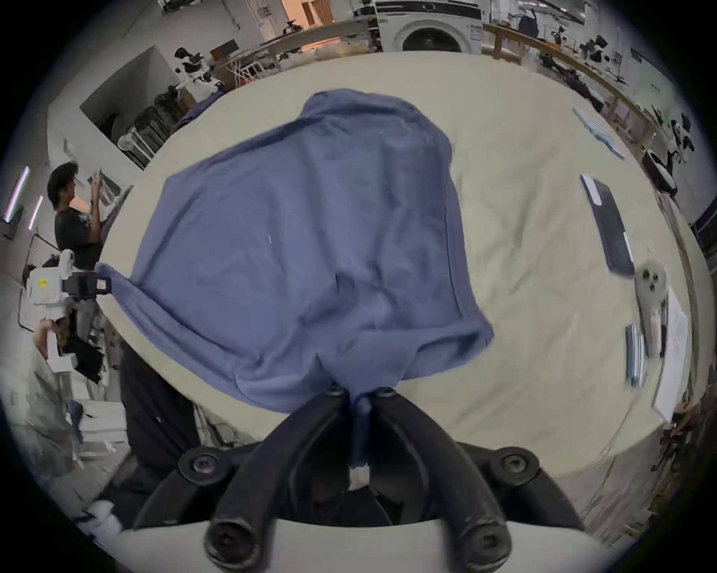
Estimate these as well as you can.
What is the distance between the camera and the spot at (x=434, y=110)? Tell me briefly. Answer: Its depth is about 28.2 cm.
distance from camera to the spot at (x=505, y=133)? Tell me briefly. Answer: It's roughly 23.9 cm from the lens.
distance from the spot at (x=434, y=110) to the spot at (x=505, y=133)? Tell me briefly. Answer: About 13.3 cm apart.
